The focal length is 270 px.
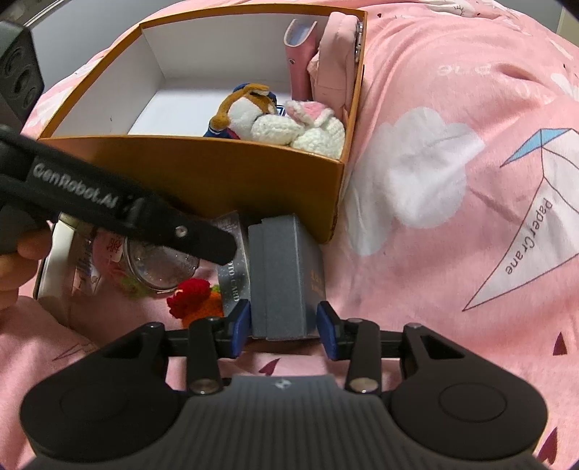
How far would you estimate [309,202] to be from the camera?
17.5 cm

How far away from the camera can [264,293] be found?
14.4 cm

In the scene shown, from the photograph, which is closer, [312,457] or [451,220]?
[312,457]

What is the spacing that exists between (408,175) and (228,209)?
0.143 meters

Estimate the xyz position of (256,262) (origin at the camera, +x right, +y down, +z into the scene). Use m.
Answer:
(-0.017, 0.010, 0.151)

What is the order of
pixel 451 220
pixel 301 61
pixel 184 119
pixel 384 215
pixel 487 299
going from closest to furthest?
pixel 487 299 → pixel 451 220 → pixel 384 215 → pixel 301 61 → pixel 184 119

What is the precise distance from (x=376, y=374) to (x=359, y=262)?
0.491ft

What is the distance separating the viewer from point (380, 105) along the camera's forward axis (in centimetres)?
22.8

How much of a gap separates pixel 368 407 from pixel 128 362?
6.2cm

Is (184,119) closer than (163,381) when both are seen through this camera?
No

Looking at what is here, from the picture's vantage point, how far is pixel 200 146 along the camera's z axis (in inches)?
5.71

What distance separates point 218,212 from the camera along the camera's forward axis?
231mm

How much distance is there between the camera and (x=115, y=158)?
0.592 ft

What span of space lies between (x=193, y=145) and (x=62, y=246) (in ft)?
0.660

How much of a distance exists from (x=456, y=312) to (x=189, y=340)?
14.3 centimetres

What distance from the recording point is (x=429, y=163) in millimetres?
160

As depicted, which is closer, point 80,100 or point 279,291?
point 279,291

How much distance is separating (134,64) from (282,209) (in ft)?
1.034

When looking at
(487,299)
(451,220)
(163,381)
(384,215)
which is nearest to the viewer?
(163,381)

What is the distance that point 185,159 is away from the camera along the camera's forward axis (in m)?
0.161

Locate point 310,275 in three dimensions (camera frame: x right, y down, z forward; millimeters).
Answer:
(15, 19, 163)

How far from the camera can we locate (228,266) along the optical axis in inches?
6.60

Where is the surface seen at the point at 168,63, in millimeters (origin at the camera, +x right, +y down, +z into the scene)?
(-177, -272, 313)
